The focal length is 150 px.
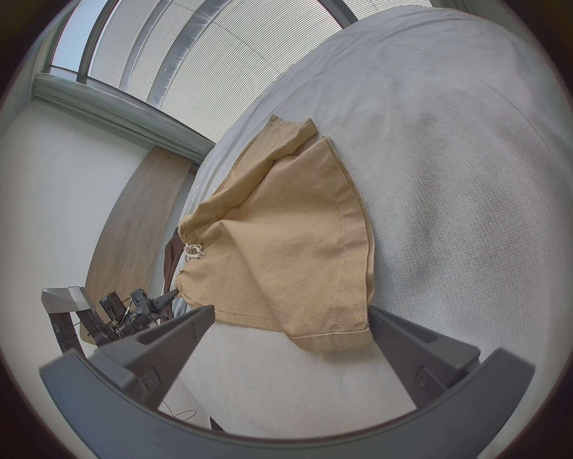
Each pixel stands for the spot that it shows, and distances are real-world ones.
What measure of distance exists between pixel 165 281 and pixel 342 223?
70.3 centimetres

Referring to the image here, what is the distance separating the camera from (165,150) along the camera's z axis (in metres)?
1.051

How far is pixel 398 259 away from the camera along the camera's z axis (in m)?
0.094

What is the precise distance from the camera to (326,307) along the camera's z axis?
4.03 inches

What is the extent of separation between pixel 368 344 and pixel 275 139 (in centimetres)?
35.5

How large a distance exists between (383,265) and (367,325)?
0.044 metres

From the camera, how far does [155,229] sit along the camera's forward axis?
2.767 feet

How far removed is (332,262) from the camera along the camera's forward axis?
12.5 centimetres

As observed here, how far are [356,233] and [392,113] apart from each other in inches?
5.55

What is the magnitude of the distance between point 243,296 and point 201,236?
0.754 ft

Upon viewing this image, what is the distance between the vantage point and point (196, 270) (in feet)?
1.063

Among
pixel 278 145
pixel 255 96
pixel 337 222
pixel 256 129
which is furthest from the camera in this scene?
pixel 255 96

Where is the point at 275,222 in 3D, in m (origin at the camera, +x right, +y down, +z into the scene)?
(-0.014, -0.009, 0.192)

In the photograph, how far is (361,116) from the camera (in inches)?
6.07

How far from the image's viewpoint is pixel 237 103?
937 millimetres

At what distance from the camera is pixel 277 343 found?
0.142 metres

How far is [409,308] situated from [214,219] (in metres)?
0.352

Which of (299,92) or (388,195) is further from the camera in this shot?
(299,92)

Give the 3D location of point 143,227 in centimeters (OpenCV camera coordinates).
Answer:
(-92.9, -1.4, 78.3)

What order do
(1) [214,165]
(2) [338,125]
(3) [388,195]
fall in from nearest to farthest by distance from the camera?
1. (3) [388,195]
2. (2) [338,125]
3. (1) [214,165]

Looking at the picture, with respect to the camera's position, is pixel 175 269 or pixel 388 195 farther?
pixel 175 269

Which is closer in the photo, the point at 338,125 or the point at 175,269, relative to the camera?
the point at 338,125

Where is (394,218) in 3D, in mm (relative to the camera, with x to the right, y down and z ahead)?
(83, -9, 105)
